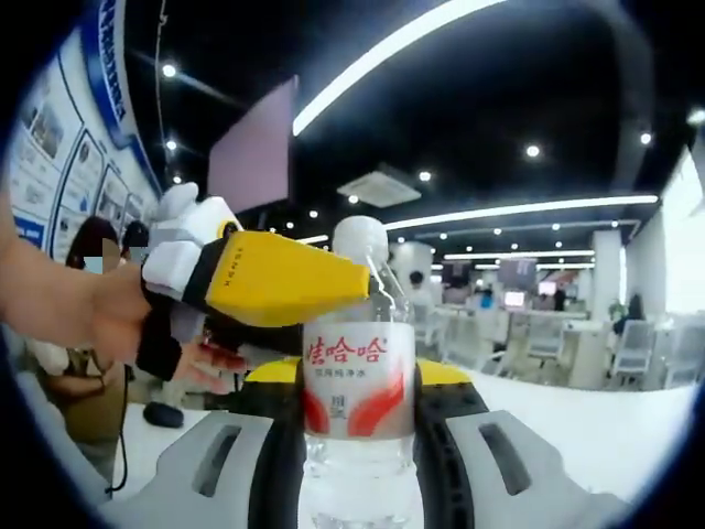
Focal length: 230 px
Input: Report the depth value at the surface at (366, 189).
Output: Approximately 3.38 m.
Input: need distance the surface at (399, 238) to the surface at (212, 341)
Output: Approximately 5.65 m.
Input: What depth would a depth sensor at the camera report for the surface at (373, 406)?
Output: Approximately 0.08 m.
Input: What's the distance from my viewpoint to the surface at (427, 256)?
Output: Approximately 5.21 m.
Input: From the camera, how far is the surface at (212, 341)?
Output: Approximately 0.14 m.
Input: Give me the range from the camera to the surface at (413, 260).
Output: Approximately 5.15 m.
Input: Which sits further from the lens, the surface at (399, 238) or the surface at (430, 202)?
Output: The surface at (399, 238).
